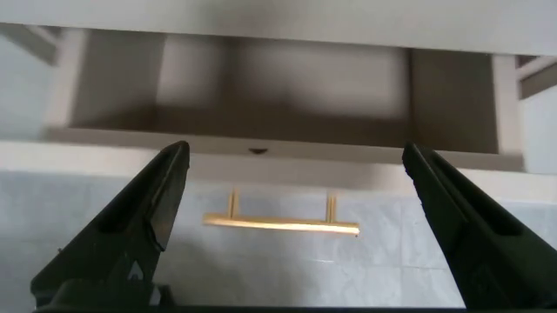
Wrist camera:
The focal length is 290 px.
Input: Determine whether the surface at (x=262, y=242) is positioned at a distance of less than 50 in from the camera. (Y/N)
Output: Y
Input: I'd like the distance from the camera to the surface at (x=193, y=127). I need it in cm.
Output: about 38.5 cm
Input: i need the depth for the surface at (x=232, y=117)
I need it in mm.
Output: about 385 mm
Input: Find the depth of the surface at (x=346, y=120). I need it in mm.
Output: about 382 mm
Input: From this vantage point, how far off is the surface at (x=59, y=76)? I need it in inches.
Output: about 9.6 in
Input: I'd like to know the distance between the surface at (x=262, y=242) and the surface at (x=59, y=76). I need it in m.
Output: about 0.517 m
